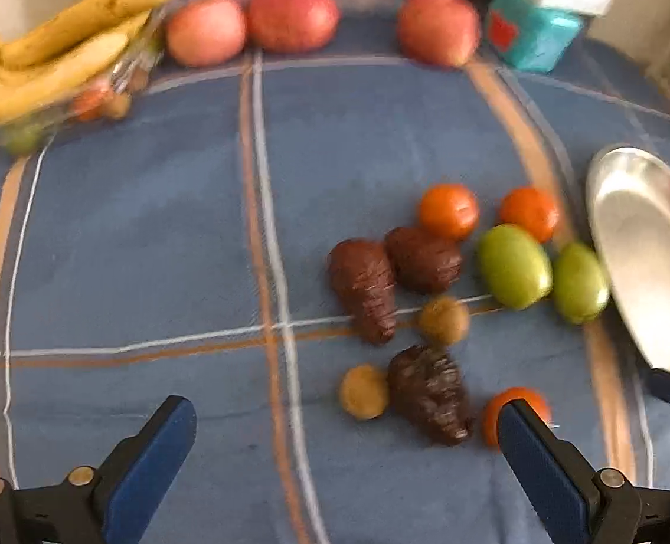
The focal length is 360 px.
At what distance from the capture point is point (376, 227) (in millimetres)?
216

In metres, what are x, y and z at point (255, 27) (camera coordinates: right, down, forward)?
(-0.068, -0.210, 0.254)

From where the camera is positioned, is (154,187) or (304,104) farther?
(304,104)

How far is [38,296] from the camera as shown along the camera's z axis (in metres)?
0.184

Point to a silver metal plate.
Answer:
(661, 261)

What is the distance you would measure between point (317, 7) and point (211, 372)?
0.937 ft

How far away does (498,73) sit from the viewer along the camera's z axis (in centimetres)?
29.1

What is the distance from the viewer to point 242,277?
0.653 ft

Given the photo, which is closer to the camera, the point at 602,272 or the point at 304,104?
the point at 602,272

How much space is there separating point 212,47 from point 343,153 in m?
0.155

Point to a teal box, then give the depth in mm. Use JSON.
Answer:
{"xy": [534, 30], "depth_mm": 253}

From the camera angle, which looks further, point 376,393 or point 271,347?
point 271,347

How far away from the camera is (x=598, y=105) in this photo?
0.989ft

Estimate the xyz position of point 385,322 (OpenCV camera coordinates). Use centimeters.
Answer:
(2.5, 2.5, 17.9)

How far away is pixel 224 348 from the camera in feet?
0.602

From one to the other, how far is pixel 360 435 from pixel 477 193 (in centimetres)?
17.1

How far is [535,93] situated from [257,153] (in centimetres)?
27.1

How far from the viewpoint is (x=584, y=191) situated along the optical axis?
24.1cm

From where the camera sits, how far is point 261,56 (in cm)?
27.5
